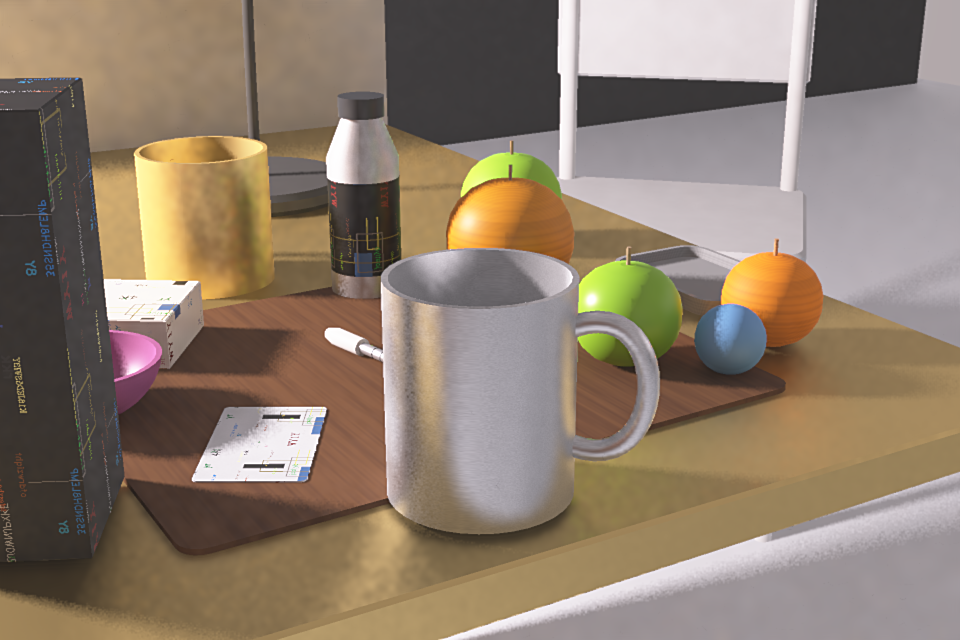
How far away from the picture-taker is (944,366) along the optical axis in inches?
29.32

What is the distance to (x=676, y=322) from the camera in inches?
28.30

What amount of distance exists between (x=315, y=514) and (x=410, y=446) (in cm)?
5.7

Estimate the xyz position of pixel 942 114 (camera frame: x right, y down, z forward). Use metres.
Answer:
(1.877, -0.834, 5.231)

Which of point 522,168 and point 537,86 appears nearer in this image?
point 522,168

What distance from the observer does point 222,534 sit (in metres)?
0.556

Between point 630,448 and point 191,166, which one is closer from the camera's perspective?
point 630,448

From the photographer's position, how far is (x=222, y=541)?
55.1cm

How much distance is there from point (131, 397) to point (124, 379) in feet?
0.050

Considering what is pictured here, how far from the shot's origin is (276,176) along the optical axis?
1.113m

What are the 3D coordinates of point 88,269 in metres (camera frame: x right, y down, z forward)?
(-0.165, -0.021, 0.545)

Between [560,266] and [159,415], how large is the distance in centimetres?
23.7

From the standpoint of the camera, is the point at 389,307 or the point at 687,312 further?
the point at 687,312

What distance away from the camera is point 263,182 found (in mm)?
867

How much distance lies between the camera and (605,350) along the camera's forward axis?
2.352 ft

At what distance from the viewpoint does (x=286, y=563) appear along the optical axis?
0.539 meters

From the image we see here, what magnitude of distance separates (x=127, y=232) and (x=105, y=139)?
31.5 cm
